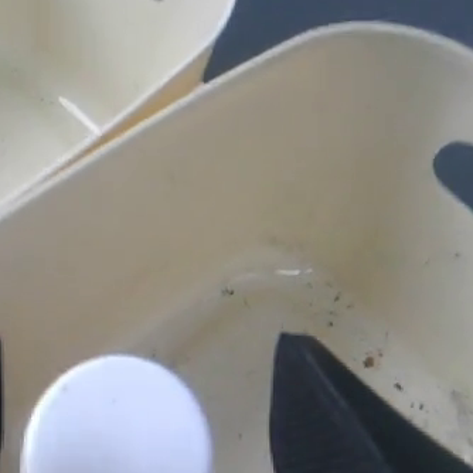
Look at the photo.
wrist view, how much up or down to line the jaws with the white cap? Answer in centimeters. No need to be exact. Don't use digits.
three centimetres down

